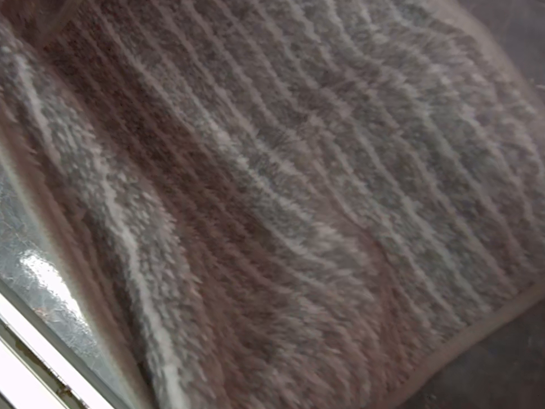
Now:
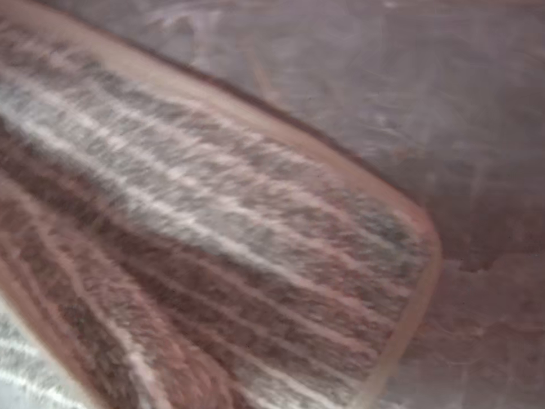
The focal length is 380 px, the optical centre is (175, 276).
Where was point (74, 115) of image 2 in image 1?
out of view
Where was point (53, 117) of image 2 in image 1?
out of view
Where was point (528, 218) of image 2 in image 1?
out of view
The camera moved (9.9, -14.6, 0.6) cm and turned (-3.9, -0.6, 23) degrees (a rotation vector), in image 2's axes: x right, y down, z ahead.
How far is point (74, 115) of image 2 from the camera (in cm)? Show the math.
Same point in image 1: out of view, so can't triangulate
Estimated depth: about 15.5 cm
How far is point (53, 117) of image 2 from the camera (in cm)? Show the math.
Same point in image 1: out of view, so can't triangulate
Estimated depth: about 15.6 cm
